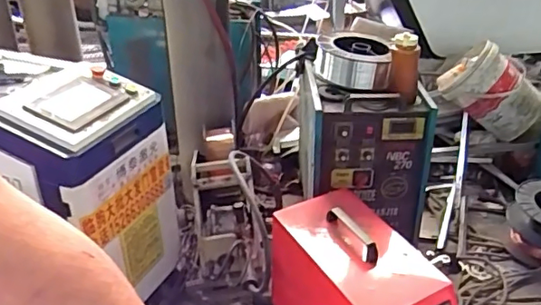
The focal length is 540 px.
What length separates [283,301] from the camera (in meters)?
1.568

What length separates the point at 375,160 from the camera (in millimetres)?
1636

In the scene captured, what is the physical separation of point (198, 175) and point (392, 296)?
692mm

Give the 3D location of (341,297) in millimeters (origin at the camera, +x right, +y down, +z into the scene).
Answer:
(177, 358, 1361)

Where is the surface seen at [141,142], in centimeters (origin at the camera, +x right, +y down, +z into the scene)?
(-33.8, -2.9, 148.8)

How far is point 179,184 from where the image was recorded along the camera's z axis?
2.244 metres

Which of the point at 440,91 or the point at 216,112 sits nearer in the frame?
the point at 216,112

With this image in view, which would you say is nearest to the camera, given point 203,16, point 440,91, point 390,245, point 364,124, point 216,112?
point 390,245

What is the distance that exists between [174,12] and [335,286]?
109.0 centimetres

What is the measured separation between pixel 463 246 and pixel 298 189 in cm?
68.8

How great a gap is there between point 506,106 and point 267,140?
40.07 inches

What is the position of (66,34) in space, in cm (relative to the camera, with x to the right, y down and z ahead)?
(-81.6, -47.8, 226.7)

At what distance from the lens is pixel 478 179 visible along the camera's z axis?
225.4 centimetres

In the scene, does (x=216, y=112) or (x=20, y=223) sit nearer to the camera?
(x=20, y=223)

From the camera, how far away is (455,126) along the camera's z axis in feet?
7.943

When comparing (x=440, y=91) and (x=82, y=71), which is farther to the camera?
(x=440, y=91)

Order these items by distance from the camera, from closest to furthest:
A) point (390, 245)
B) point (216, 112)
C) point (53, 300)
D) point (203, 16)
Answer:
point (53, 300) → point (390, 245) → point (203, 16) → point (216, 112)

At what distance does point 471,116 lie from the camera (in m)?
2.283

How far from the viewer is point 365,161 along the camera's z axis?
5.351 feet

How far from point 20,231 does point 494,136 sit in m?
2.259

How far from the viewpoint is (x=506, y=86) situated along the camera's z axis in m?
2.063

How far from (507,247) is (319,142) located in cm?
82.6

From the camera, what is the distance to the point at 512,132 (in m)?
2.185
